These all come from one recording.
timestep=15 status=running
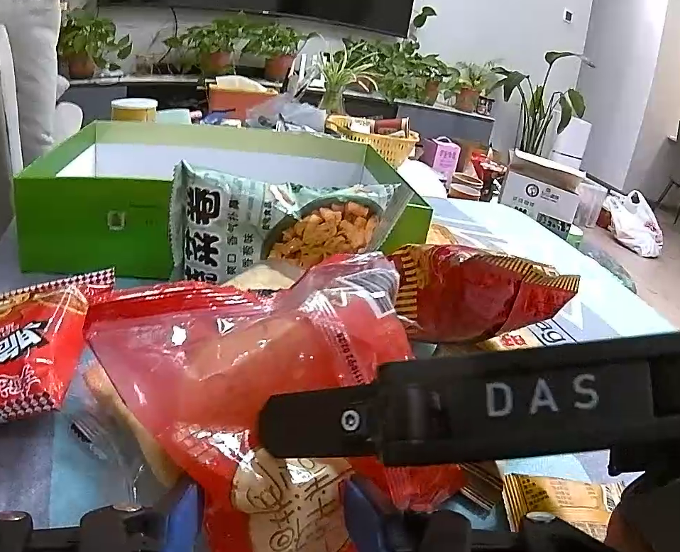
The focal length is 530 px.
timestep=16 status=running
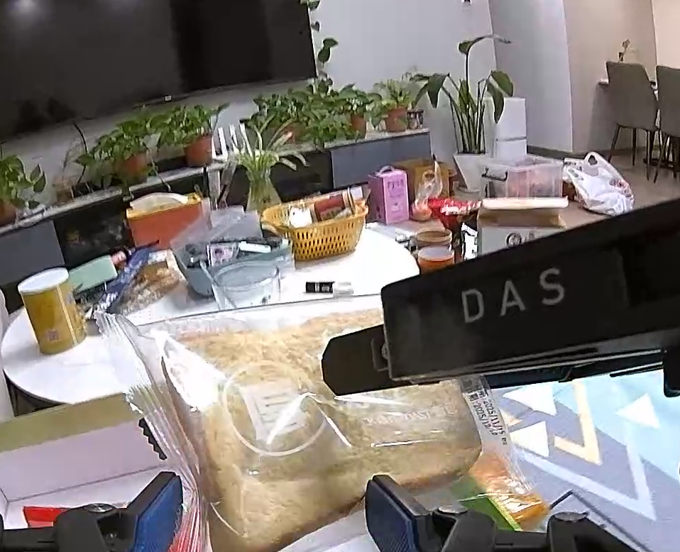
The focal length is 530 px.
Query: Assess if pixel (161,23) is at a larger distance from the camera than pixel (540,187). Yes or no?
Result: No
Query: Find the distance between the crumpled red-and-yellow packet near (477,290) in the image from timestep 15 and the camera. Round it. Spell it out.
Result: Twenty-two centimetres
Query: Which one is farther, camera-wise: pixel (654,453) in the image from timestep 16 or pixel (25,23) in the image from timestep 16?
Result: Pixel (25,23) in the image from timestep 16
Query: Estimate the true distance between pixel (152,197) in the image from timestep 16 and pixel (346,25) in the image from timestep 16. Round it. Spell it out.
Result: One hundred ninety-one centimetres
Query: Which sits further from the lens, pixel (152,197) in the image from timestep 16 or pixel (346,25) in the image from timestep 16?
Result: Pixel (346,25) in the image from timestep 16
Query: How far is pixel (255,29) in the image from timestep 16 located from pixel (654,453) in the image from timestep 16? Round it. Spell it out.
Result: Two hundred forty-seven centimetres
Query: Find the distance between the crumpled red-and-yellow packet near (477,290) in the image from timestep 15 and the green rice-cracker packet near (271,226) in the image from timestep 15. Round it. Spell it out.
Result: Eleven centimetres
